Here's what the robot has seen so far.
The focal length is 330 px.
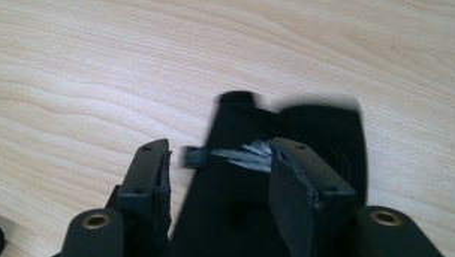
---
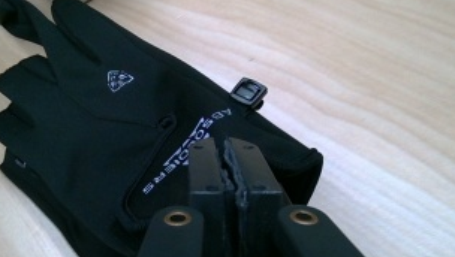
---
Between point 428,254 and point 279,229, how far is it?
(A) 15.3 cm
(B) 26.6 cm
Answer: A
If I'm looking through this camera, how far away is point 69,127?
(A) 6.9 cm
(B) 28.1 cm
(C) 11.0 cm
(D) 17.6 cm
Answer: D
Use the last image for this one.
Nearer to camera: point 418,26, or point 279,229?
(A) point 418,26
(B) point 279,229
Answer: B
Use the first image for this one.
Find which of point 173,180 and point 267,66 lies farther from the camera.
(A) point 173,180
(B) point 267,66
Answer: B
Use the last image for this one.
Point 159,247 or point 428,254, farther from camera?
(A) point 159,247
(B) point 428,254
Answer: B
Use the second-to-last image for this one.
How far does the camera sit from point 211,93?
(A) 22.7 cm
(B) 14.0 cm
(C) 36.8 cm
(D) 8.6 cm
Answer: A
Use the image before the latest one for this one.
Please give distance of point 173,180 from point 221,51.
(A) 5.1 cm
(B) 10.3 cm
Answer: B
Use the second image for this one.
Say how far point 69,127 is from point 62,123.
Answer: 0.6 cm
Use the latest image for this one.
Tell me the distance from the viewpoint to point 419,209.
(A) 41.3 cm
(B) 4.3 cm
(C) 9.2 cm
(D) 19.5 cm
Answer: D
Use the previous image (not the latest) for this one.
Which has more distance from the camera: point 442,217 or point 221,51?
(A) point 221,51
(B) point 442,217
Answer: A
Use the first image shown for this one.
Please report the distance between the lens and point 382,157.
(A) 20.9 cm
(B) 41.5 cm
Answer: A
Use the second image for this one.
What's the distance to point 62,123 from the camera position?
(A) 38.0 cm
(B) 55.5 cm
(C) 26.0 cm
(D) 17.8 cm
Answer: D
